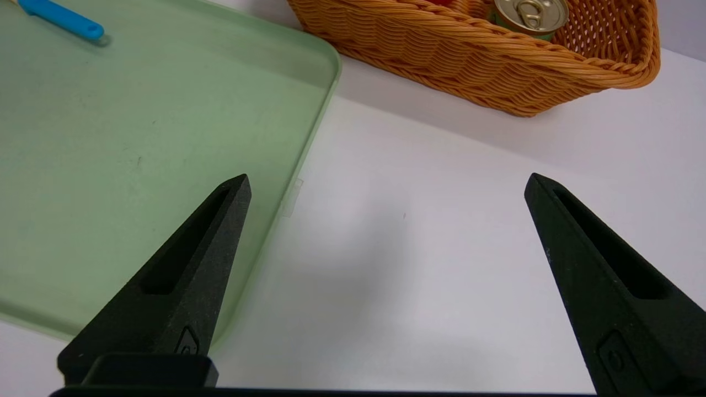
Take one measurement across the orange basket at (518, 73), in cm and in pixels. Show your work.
Real span ≈ 22.0 cm
Opposite edges: (355, 58), (659, 58)
Span in pixels = 659 − 355 = 304 px
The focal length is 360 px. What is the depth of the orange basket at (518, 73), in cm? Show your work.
Distance = focal length × real span ÷ span in pixels = 360 × 22.0 ÷ 304 = 26.1 cm
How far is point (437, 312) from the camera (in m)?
0.234
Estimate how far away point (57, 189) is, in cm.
23.1
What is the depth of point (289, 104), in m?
0.287
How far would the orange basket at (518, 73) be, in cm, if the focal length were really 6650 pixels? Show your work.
Distance = focal length × real span ÷ span in pixels = 6650 × 22.0 ÷ 304 = 481.2 cm
